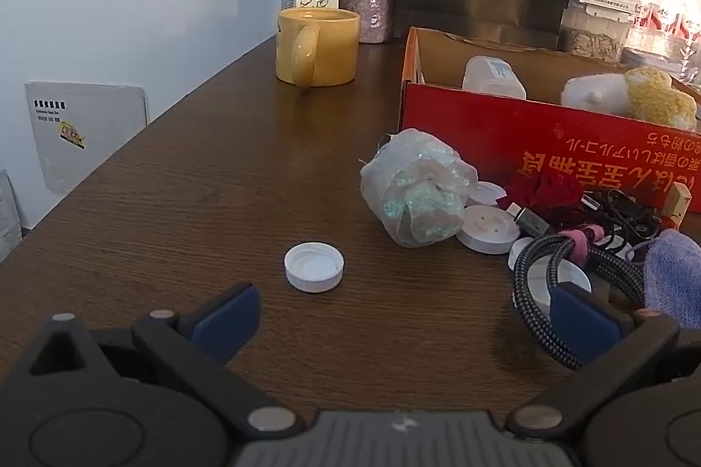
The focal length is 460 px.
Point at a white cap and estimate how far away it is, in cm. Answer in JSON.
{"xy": [313, 266], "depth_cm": 22.3}
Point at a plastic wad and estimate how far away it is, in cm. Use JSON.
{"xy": [419, 194], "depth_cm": 24.1}
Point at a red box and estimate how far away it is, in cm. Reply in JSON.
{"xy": [586, 158], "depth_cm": 31.2}
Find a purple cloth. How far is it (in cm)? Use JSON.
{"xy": [696, 286], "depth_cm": 20.7}
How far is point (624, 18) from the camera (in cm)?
65.5
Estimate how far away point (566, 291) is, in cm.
12.6
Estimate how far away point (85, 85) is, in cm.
87.7
